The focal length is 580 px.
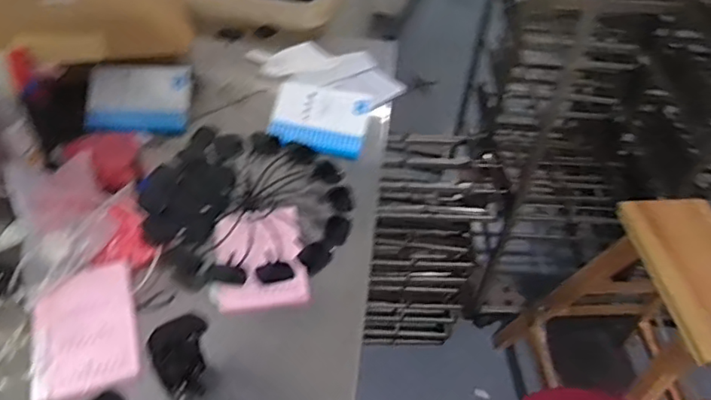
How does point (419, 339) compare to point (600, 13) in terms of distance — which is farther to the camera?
point (419, 339)

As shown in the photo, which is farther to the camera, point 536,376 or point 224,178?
point 536,376

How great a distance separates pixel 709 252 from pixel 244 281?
86.6 centimetres

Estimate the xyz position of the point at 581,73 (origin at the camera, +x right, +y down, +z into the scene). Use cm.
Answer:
(61.3, -34.4, 156.5)

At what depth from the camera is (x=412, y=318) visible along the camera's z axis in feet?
5.28

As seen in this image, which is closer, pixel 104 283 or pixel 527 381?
pixel 104 283

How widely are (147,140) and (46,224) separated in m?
0.23

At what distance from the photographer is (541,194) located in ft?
5.46

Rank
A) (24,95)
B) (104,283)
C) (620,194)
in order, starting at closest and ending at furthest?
1. (104,283)
2. (24,95)
3. (620,194)

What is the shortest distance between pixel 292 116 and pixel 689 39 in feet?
3.60

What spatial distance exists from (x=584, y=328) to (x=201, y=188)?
1346mm

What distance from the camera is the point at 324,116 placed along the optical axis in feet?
3.45

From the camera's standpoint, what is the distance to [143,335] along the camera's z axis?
2.507ft

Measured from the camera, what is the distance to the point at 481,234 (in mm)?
1758

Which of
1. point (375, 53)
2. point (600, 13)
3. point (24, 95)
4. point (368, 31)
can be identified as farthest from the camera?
point (368, 31)

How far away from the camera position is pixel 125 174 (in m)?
0.94

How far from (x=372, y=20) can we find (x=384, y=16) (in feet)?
0.20

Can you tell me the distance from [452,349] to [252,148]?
0.98 m

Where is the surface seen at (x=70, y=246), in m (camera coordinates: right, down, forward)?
(-0.406, 0.067, 0.824)

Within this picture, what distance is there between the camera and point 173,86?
106.1cm

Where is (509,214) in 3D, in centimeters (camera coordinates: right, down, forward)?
(41.1, 3.9, 154.1)

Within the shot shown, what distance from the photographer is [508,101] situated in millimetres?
1633

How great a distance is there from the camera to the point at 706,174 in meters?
1.49
